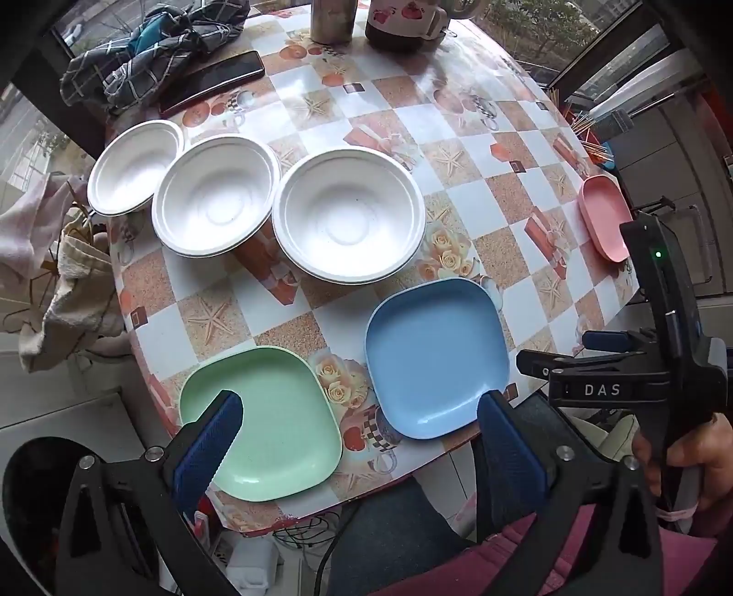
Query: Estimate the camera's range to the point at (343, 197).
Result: It's about 26.7 centimeters away.
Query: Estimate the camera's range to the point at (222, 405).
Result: It's about 9.3 centimeters away.
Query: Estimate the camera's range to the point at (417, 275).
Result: It's about 27.4 centimeters away.
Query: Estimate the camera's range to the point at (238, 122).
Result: It's about 26.0 centimeters away.
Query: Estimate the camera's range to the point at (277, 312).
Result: It's about 25.5 centimeters away.
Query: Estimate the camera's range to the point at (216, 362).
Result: It's about 21.9 centimeters away.
